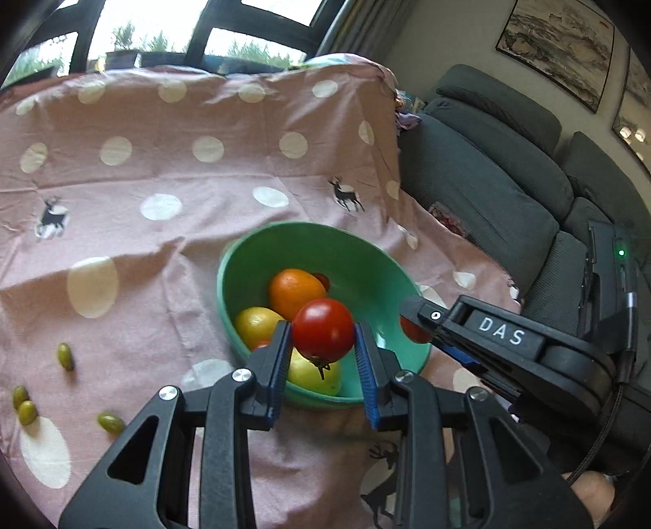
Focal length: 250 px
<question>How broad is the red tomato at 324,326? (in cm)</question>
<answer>3</answer>
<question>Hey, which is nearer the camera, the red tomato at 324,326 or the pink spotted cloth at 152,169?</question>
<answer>red tomato</answer>
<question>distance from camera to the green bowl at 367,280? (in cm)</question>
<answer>30</answer>
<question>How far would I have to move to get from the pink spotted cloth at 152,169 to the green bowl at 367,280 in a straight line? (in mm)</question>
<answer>407</answer>
